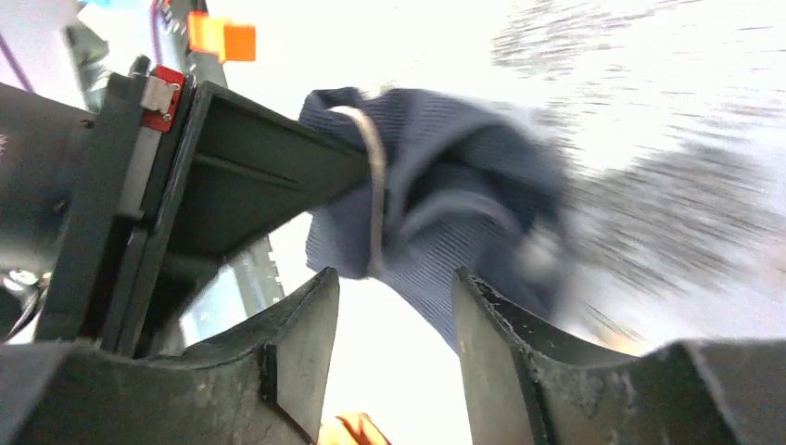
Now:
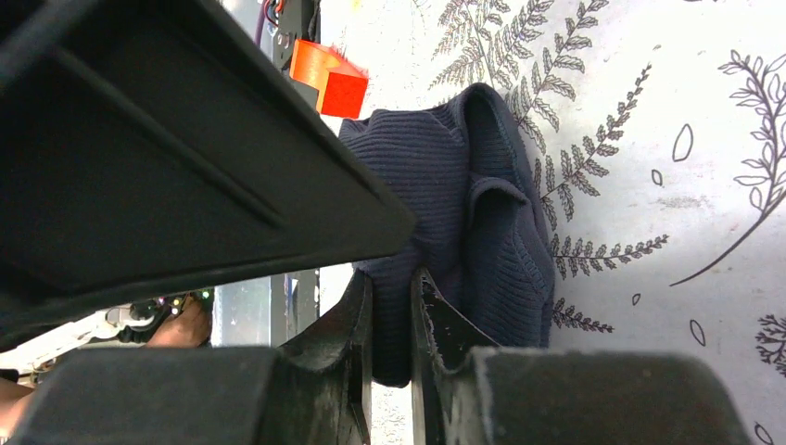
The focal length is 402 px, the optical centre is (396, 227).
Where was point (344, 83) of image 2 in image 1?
[236, 35]
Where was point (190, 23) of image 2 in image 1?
moved
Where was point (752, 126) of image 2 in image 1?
out of view
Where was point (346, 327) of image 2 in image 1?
on the gripper
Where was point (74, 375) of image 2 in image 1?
on the gripper
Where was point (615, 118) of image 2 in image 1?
out of view
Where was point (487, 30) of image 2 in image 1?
out of view
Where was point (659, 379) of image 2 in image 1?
on the gripper
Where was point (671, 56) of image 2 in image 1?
out of view
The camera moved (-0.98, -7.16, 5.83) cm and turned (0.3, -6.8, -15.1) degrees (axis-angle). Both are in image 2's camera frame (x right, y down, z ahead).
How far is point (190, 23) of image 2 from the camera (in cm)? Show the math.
Same point in image 1: it moved, so can't triangulate
Estimated depth ≈ 7.1 cm
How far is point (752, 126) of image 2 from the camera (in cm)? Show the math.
Same point in image 1: out of view, so can't triangulate
Estimated depth ≈ 8.3 cm
